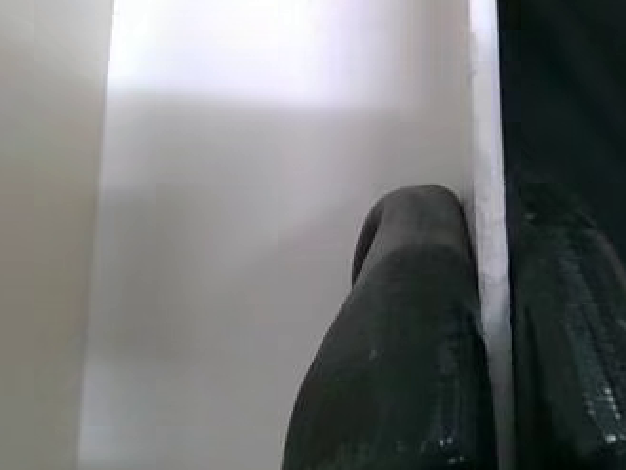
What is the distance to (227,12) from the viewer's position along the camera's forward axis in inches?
6.26

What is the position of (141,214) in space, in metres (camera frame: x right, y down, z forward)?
(-0.033, -0.004, 0.155)

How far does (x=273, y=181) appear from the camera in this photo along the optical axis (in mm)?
148

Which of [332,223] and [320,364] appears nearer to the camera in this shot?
[320,364]

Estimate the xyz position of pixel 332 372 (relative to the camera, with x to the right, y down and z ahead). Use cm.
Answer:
(0.2, 1.1, 6.6)

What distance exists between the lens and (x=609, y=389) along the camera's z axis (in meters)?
0.060

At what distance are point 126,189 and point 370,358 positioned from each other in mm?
105

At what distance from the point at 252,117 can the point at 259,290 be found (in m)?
0.034

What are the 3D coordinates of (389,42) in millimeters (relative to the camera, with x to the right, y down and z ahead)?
(15, -38, 148)

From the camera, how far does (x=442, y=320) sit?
6.5cm

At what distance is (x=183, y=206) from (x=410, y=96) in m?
0.048

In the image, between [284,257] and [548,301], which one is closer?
[548,301]

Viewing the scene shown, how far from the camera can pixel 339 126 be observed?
0.148 m

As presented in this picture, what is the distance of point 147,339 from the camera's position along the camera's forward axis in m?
0.148

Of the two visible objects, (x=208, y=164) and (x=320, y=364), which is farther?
(x=208, y=164)

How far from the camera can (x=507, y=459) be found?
0.232ft

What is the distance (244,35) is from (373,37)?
2.7 centimetres

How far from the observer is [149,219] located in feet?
0.506

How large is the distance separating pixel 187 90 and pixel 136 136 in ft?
0.046

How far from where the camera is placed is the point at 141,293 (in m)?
0.150
